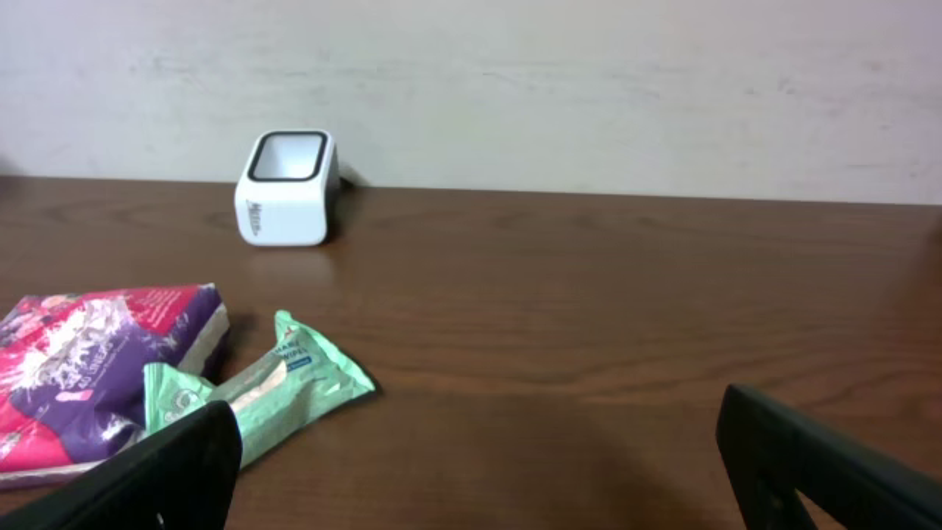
- What forward advance puts the fingertips level with the green packet?
A) 0.29 m B) 0.08 m C) 0.15 m
- C
- Is the green packet on the gripper's right or left side?
A) right B) left
- B
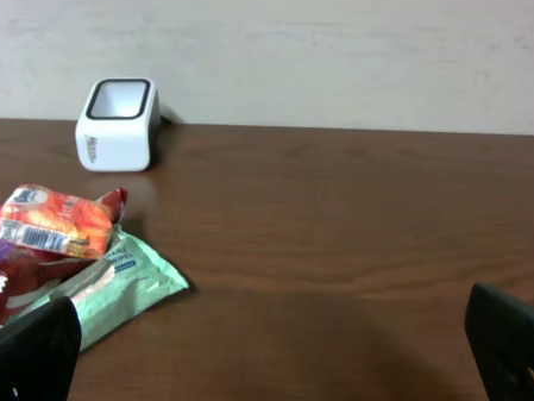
- What forward advance puts the fingertips level with the barcode @ (41, 238)?
A) 0.09 m B) 0.23 m C) 0.15 m
- C
- Is the green packet on the gripper's right or left side?
A) right B) left
- B
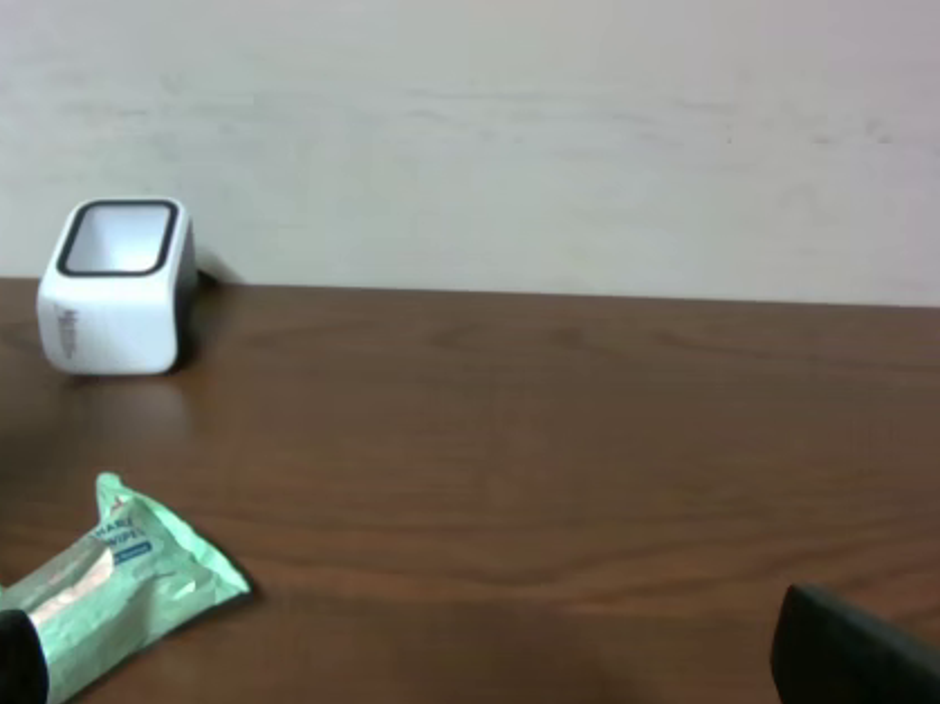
- What forward advance puts the fingertips level with the green packet?
A) 1.39 m B) 0.15 m C) 0.32 m D) 0.66 m
- B
- Is the green packet on the gripper's right or left side?
A) right B) left
- B
